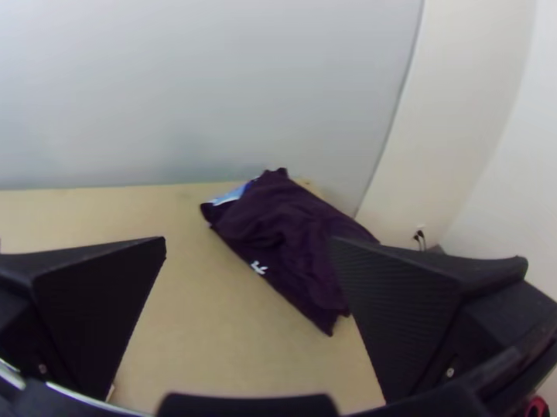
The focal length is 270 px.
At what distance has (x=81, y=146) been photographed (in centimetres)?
46.8

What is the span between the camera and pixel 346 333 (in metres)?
0.373

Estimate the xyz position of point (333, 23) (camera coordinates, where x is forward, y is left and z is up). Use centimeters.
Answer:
(47.5, -13.5, 40.2)

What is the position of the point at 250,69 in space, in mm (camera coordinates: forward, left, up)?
(500, 55, 289)

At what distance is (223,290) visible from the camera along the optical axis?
0.399 m

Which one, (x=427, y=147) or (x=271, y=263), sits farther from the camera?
(x=427, y=147)

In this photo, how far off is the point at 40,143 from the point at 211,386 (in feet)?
2.003

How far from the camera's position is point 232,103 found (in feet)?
1.773

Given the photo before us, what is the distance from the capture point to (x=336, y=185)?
2.731 ft

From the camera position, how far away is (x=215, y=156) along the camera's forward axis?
61.4cm

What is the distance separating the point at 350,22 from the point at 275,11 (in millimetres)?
186

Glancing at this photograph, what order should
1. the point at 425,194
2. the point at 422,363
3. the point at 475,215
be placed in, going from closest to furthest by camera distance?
the point at 422,363
the point at 425,194
the point at 475,215

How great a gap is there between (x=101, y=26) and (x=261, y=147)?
18.36 inches

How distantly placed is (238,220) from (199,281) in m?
0.121

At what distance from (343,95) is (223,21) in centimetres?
34.7

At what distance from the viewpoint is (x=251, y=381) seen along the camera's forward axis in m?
0.301

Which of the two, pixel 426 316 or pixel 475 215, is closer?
pixel 426 316

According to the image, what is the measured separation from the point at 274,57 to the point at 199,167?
31.4cm

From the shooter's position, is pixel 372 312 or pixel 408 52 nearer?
pixel 372 312

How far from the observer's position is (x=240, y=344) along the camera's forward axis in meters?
0.339

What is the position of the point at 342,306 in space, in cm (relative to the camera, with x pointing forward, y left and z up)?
(33.3, -8.7, -13.2)

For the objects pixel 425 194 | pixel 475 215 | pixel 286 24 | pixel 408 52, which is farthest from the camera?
pixel 475 215

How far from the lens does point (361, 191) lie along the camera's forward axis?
90.6 cm
